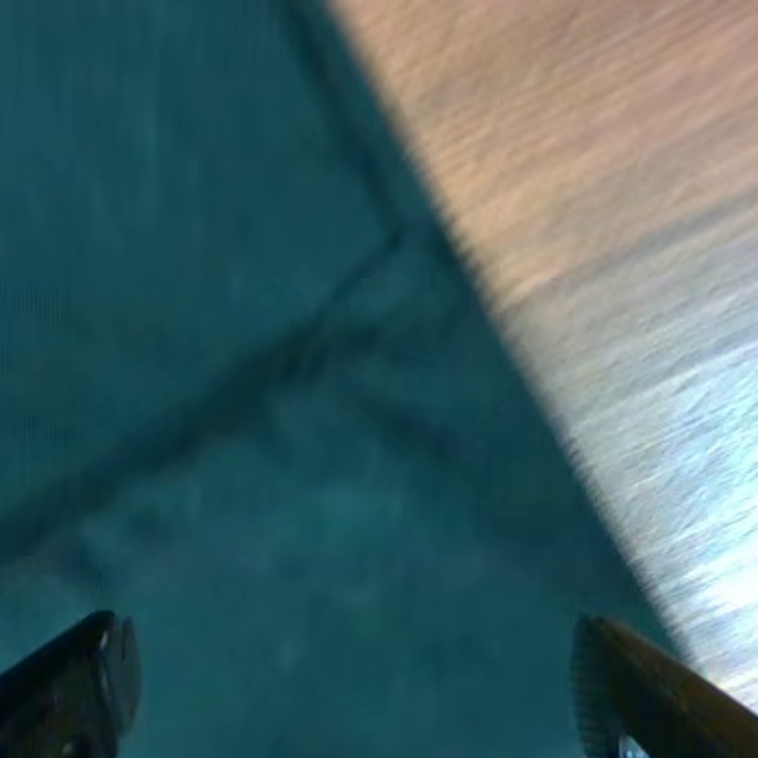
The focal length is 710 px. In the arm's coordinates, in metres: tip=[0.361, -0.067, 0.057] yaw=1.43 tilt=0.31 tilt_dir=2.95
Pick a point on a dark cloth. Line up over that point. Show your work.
Dark cloth: pixel (87, 365)
Where the gripper would land: (349, 506)
Gap right in the image: about -0.059 m
Gap up in the image: about 0.032 m
Image right, in the arm's axes = (cos(yaw), sin(yaw)) = (cos(1.43), sin(1.43)) = (0.140, 0.990)
Image up, in the arm's axes = (-sin(yaw), cos(yaw)) = (-0.990, 0.140)
Move = gap right * image right + gap up * image up = -0.059 * (0.140, 0.990) + 0.032 * (-0.990, 0.140) = (-0.040, -0.054) m
New position = tip + move = (0.361, -0.067) + (-0.040, -0.054) = (0.321, -0.121) m
Length of the move = sqrt((-0.040)^2 + (-0.054)^2) = 0.067 m
Already lined up (within 0.02 m)? 0.067 >= 0.02, so no
